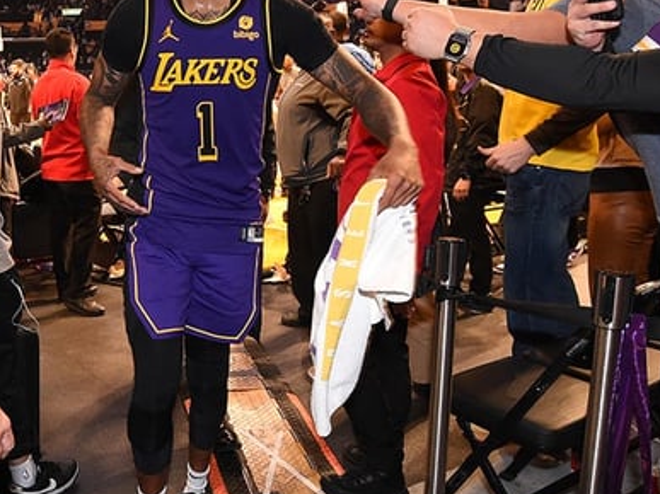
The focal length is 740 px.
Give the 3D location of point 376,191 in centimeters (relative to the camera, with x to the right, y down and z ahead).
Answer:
(13, -17, 230)

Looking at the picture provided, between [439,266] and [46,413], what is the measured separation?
2.63 m

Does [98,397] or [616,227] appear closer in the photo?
[616,227]

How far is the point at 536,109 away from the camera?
336 cm

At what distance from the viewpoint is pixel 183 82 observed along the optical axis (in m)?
2.54

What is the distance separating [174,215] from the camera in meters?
2.58

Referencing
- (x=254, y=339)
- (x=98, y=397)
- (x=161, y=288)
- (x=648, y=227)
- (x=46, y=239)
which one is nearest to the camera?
(x=161, y=288)

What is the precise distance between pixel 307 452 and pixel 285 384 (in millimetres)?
801

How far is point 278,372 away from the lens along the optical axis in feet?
14.8

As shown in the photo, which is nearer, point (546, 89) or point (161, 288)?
point (546, 89)

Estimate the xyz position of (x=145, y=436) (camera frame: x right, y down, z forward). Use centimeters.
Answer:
(-65, 67, 261)

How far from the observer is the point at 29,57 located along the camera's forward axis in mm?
33954

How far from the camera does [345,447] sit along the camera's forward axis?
3.70 meters

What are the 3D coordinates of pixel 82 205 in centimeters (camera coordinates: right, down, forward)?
(-187, -31, 540)

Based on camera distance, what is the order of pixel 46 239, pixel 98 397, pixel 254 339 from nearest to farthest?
1. pixel 98 397
2. pixel 254 339
3. pixel 46 239

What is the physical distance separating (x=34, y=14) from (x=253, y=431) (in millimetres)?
44771

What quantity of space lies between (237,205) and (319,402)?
76 cm

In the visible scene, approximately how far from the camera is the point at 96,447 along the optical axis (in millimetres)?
3615

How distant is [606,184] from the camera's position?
311 cm

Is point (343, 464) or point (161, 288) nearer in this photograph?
point (161, 288)

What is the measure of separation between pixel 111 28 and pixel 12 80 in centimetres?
1292

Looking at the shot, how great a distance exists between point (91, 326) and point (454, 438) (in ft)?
8.85

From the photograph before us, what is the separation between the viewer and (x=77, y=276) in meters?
5.61
